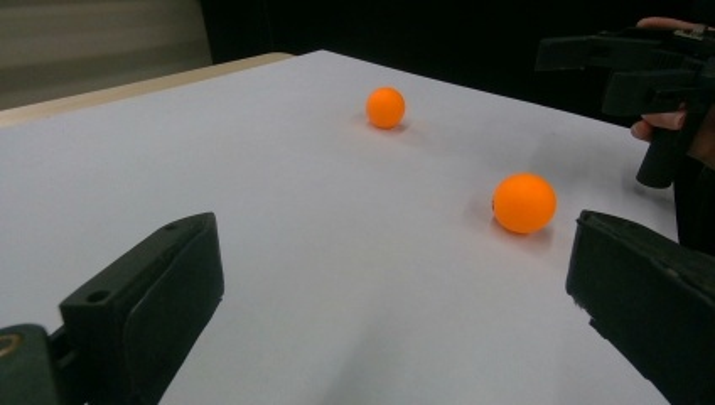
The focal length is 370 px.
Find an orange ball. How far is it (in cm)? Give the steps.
Location: (525, 194)
Edge pixels: (493, 203), (555, 203)
Size in the image = 555 − 493 = 62 px
Physical size ≈ 3.8 cm
Distance = focal length × physical size / size in the image = 370 × 3.8 / 62 = 22.7 cm
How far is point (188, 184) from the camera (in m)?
0.269
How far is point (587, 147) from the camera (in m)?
0.386
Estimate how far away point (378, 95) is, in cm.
36.0
